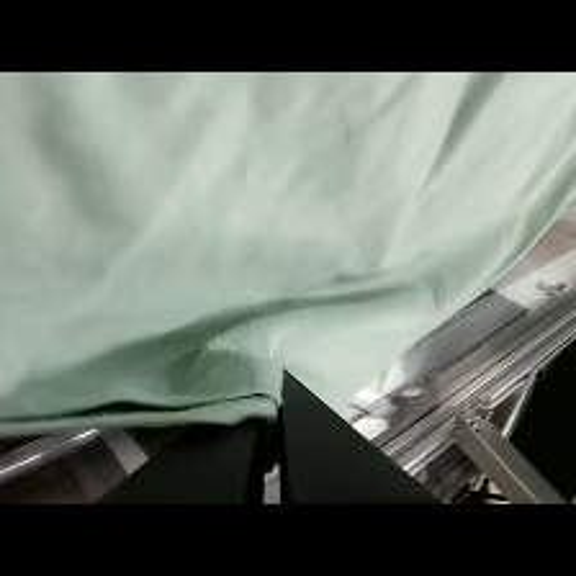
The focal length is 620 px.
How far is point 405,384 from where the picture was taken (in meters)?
0.371

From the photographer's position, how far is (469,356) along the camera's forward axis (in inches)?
16.98

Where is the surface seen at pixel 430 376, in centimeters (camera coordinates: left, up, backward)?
(-10.4, -5.1, -39.6)

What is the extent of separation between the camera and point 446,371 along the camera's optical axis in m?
0.411

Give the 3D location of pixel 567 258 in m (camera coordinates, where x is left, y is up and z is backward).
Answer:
(-0.230, 0.030, -0.475)

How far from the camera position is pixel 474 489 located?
573 millimetres

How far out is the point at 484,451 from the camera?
0.408 m

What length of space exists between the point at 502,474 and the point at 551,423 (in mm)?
173

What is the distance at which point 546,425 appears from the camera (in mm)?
541

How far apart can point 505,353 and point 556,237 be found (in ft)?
0.341

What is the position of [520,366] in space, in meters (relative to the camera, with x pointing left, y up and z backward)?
(-0.204, -0.056, -0.498)

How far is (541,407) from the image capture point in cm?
54.3

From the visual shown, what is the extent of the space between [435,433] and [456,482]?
0.428 ft

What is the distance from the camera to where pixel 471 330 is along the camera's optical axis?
41.0 centimetres

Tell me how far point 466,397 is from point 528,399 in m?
0.128

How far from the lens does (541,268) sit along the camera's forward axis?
44.3 cm

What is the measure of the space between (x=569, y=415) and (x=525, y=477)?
0.165 meters
